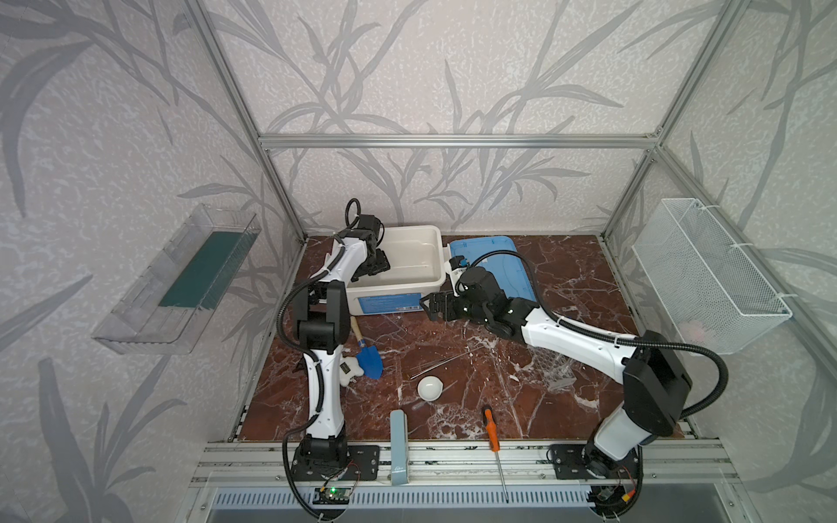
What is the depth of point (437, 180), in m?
1.106
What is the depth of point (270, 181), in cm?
104.7
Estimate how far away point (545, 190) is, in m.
1.143
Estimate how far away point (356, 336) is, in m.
0.951
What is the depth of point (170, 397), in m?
0.683
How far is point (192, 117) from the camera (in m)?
0.741
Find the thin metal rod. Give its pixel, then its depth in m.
(471, 348), 0.942 m
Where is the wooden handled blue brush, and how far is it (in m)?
(369, 357), 0.918 m
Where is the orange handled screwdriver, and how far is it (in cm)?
(488, 412), 80.5 cm
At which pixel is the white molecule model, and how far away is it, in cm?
(348, 367), 86.2 cm
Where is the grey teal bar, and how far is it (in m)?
(399, 419), 0.763 m
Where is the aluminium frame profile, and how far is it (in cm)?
(265, 142), 95.5 cm
